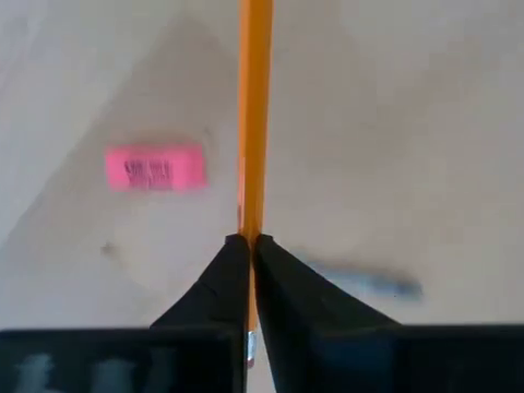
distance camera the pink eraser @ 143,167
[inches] 6.9 inches from the camera.
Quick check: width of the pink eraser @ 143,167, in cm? About 2.1 centimeters across.
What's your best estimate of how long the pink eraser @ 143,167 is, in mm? Around 50 millimeters, longest side.
